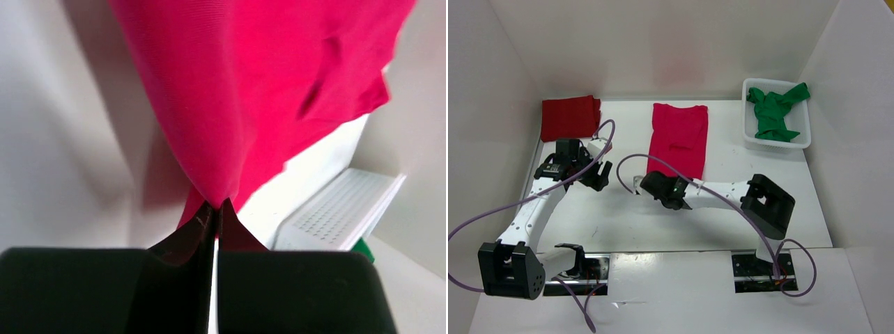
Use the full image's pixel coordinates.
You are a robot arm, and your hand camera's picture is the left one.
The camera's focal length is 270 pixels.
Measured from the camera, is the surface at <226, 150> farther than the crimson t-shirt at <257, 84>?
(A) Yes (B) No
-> B
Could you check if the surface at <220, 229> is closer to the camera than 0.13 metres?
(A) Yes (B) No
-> A
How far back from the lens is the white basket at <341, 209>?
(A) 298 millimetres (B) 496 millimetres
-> B
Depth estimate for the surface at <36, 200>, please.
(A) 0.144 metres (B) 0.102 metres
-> A
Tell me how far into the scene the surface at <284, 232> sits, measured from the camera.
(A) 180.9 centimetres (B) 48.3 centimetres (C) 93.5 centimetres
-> B
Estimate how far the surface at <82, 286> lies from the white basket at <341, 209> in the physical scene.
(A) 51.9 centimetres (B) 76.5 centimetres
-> A
